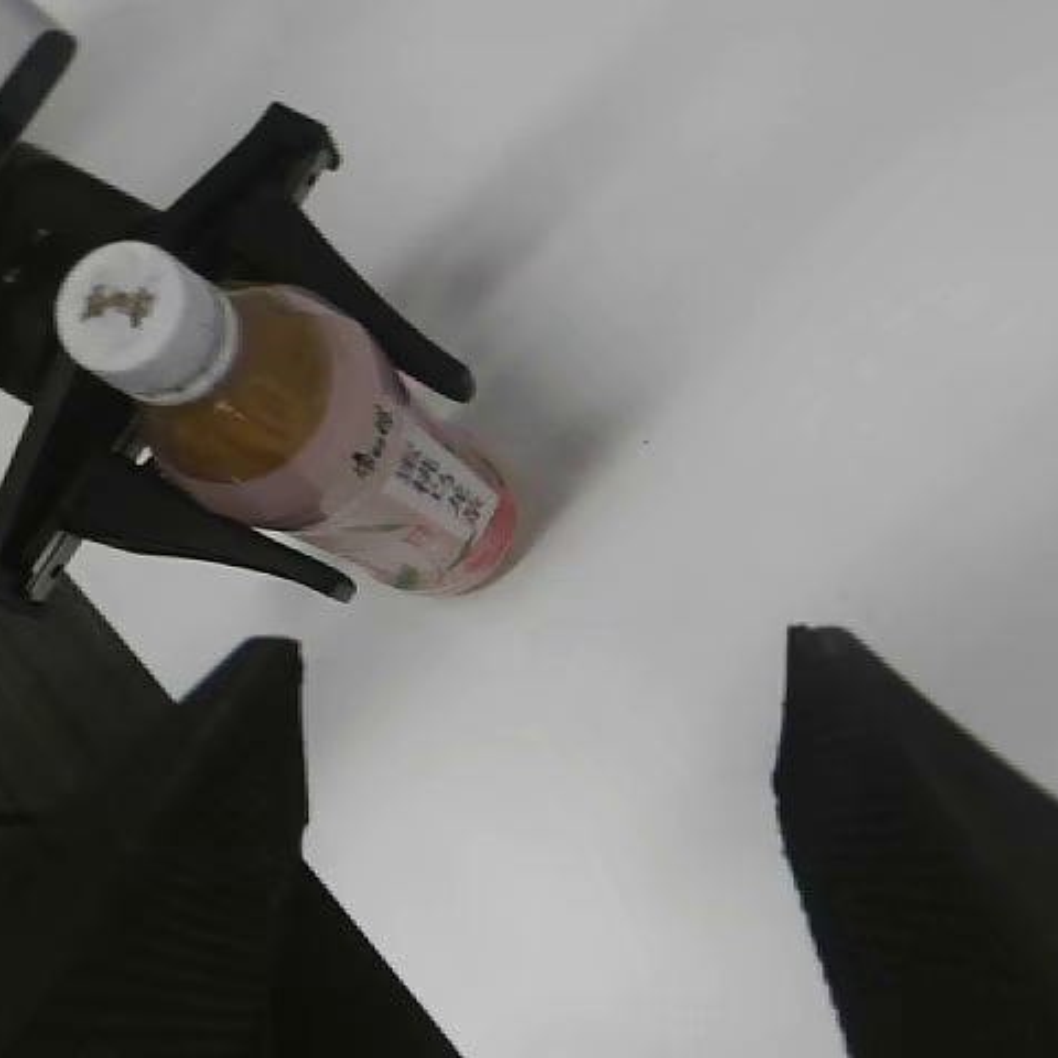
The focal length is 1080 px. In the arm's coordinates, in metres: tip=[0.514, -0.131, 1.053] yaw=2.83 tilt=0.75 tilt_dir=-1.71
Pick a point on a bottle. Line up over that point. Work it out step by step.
Bottle: pixel (340, 452)
Spot straight below the gripper: (656, 796)
Gap right in the picture ≈ -0.068 m
Gap up in the picture ≈ 0.079 m
Picture right, in the arm's axes = (cos(yaw), sin(yaw)) = (cos(2.83), sin(2.83)) = (-0.952, 0.307)
Picture up, in the arm's axes = (-sin(yaw), cos(yaw)) = (-0.307, -0.952)
Move = gap right × picture right + gap up × picture up = -0.068 × (-0.952, 0.307) + 0.079 × (-0.307, -0.952) = (0.040, -0.096) m
New position = tip + move = (0.514, -0.131) + (0.040, -0.096) = (0.554, -0.227) m
Distance to move = √(0.040² + (-0.096)²) = 0.104 m
Lined up already (within 0.02 m)? 0.104 ≥ 0.02, so no
